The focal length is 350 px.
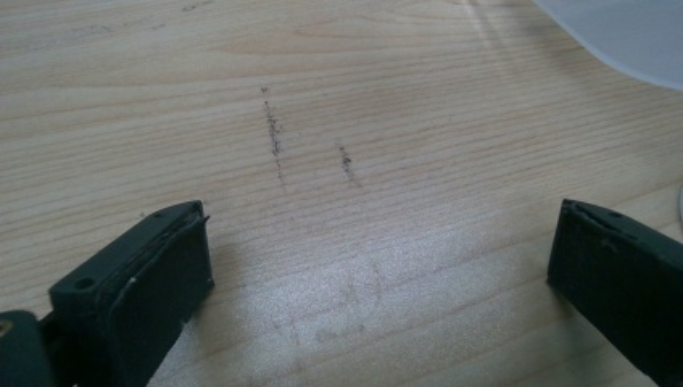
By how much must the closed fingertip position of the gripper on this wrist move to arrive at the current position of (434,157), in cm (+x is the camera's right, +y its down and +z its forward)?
(2.1, -1.9, 0.1)

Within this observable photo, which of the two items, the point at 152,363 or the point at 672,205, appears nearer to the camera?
the point at 152,363

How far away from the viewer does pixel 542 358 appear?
0.088 metres

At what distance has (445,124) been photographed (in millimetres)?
120

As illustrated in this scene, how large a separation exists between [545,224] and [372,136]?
0.196ft

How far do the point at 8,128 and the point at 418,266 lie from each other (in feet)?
0.477

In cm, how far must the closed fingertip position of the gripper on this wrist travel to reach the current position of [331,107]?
4.2

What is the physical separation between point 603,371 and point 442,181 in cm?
6.3

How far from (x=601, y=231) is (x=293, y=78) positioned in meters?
0.105

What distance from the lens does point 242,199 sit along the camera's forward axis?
0.357ft

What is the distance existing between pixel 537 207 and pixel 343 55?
0.087 m

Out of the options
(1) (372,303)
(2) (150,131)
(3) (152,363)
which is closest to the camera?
(3) (152,363)

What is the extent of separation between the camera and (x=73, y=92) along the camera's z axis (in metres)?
0.128

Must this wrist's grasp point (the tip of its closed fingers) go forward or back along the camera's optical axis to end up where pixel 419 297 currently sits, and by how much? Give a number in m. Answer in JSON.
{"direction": "back", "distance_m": 0.019}

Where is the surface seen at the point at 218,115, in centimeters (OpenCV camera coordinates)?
(-4.3, -2.8, 12.3)

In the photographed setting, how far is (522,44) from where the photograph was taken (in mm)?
137

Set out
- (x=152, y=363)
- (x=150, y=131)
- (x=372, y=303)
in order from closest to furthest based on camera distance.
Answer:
(x=152, y=363), (x=372, y=303), (x=150, y=131)

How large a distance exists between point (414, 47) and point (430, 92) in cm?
2.3

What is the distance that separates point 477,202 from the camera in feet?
0.353

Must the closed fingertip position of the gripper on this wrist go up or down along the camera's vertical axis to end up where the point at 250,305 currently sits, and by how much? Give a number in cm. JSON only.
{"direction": "down", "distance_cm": 2.3}

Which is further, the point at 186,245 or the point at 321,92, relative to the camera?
the point at 321,92

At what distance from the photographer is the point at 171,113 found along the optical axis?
0.123 meters

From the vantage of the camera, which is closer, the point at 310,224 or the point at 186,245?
the point at 186,245

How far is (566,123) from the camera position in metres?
0.120

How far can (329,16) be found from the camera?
144 millimetres

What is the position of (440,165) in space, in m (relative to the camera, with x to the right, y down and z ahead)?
(0.032, -0.009, 0.113)

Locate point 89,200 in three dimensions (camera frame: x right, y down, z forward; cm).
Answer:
(-7.9, 0.2, 10.9)
